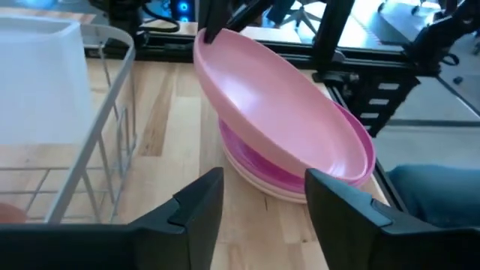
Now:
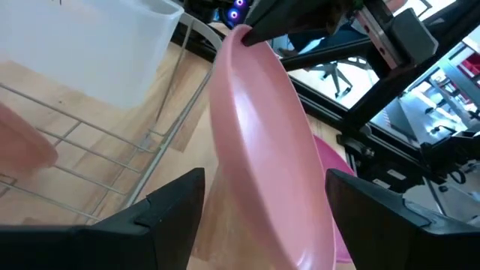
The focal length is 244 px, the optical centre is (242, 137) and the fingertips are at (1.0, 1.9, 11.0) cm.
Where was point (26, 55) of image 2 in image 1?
out of view
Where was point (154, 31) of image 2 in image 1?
[58, 52]
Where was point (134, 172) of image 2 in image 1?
[116, 194]
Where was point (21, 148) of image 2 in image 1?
out of view
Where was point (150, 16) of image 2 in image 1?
[41, 39]
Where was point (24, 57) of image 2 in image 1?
out of view
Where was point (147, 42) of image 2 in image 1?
[60, 66]
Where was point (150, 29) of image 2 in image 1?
[53, 52]
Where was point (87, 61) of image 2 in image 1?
[17, 112]
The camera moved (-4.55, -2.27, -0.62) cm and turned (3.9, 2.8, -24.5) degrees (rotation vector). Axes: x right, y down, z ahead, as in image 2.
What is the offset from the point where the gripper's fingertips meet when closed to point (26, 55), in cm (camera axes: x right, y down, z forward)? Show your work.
In image 1: out of view, so can't triangulate
Depth by eye ~ 20.7 cm
Right of the camera ~ -18.6 cm
Down from the camera ~ -7.0 cm
Offset = (right, down, depth) - fingertips = (-18.6, -7.0, 20.7) - (1.0, 1.9, 11.0) = (-19.6, -8.9, 9.7) cm
If I closed now, would that point be between the fingertips? no
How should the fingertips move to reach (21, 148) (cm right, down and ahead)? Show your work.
In image 1: out of view, so can't triangulate
Depth by eye ~ 12.8 cm
Right of the camera ~ -11.8 cm
Down from the camera ~ 0.6 cm
Offset = (right, down, depth) - fingertips = (-11.8, 0.6, 12.8) - (1.0, 1.9, 11.0) = (-12.8, -1.3, 1.8) cm
If I closed now, would that point be between the fingertips? no
